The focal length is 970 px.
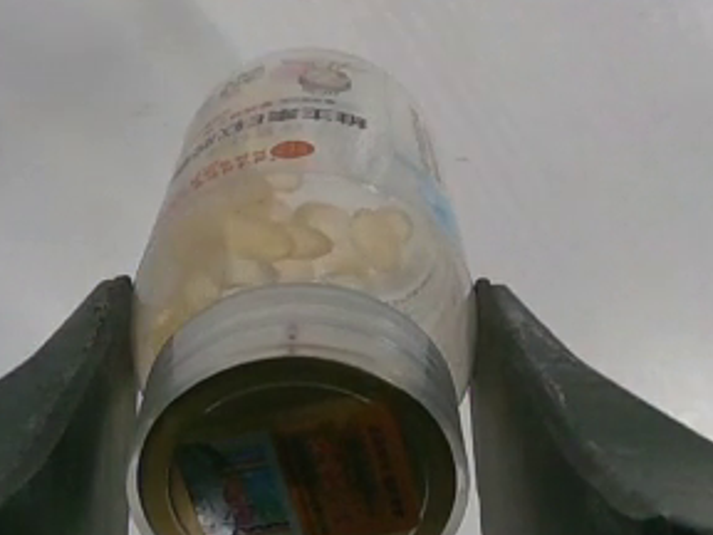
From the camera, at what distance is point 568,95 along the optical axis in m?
0.275

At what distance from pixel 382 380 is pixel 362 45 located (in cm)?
17.1

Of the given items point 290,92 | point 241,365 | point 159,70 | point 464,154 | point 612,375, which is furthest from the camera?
point 612,375

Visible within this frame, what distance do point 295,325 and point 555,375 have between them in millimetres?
29

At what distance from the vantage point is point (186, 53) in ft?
0.849

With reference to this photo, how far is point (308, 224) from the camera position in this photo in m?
0.126

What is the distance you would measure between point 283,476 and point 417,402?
1.8 cm

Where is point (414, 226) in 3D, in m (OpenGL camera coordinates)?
(0.008, 0.006, -0.136)

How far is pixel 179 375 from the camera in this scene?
0.362 feet

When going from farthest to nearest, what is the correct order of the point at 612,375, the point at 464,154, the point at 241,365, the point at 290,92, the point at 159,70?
the point at 612,375, the point at 464,154, the point at 159,70, the point at 290,92, the point at 241,365

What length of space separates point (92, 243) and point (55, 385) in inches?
7.32

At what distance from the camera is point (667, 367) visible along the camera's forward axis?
0.322m

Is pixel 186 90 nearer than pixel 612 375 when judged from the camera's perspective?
Yes

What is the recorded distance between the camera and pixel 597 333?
12.32 inches

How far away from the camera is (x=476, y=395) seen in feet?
0.430

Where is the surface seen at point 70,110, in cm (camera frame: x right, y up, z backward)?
(-7.9, 4.3, -26.2)

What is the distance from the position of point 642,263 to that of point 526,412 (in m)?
0.217

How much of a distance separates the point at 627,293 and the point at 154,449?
0.224 meters

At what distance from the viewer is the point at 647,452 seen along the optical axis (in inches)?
3.34

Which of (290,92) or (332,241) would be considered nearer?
(332,241)

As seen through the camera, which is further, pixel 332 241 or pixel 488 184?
pixel 488 184

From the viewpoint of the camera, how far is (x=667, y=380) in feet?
1.063

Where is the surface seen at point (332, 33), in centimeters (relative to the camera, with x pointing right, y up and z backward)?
(-0.7, 6.4, -26.0)
